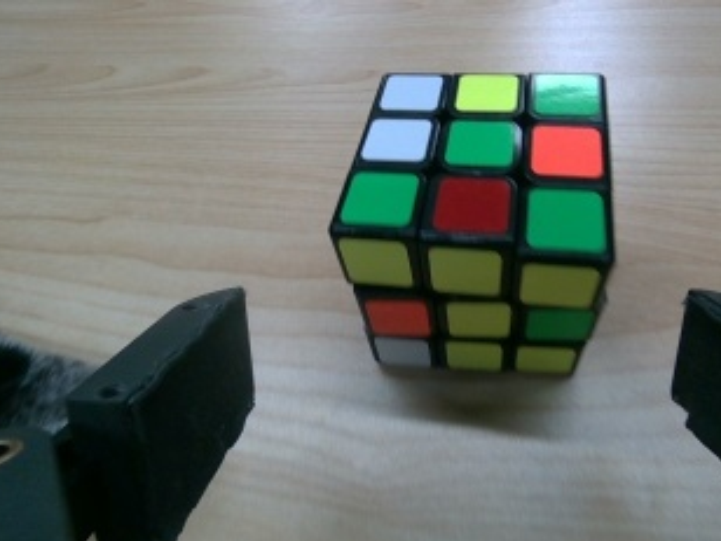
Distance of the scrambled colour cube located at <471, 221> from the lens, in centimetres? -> Looks like 10.5 centimetres.
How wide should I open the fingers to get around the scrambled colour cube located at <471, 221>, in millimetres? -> Looks like 58 millimetres.
